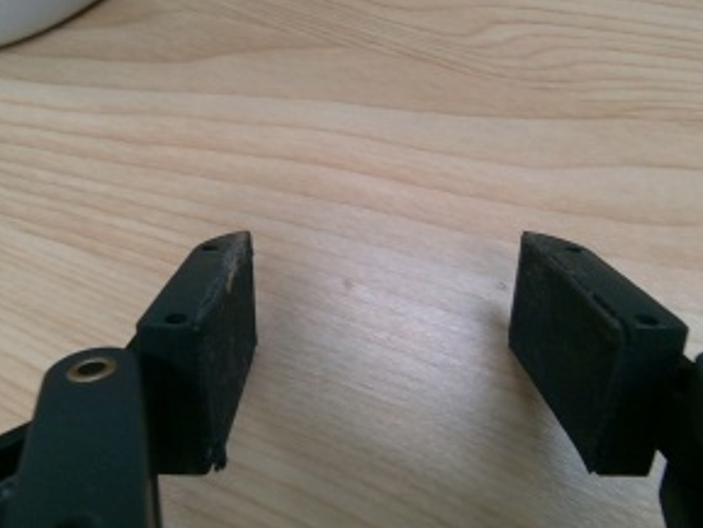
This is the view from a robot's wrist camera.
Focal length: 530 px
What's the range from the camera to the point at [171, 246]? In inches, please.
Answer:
4.7 inches.
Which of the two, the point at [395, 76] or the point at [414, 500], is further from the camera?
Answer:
Farther: the point at [395, 76]
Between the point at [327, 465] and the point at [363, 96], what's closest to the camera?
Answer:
the point at [327, 465]
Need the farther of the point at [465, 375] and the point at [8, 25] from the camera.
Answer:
That's the point at [8, 25].
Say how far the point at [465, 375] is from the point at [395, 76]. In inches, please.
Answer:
About 3.3 inches.
